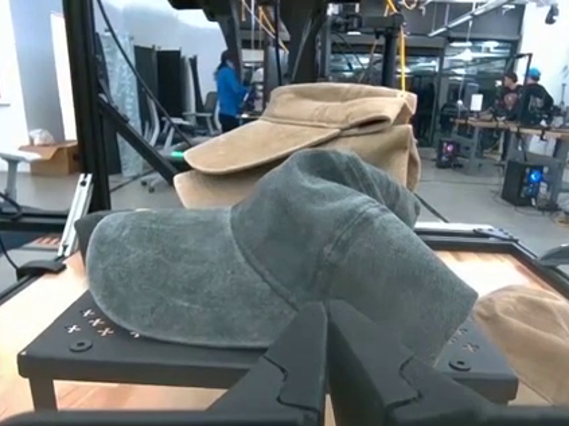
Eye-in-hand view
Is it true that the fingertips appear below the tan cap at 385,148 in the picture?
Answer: Yep
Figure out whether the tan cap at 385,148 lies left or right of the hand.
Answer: Right
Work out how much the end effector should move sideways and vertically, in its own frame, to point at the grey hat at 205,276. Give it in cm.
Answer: 5.1 cm left, then 3.3 cm down
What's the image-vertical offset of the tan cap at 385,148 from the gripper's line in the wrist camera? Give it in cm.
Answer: 1.3 cm up
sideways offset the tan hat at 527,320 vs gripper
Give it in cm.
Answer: 20.8 cm right
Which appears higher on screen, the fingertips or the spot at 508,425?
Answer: The fingertips
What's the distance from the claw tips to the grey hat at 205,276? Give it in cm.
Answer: 11.5 cm
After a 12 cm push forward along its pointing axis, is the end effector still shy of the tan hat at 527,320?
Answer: Yep
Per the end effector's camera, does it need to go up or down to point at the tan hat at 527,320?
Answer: Down
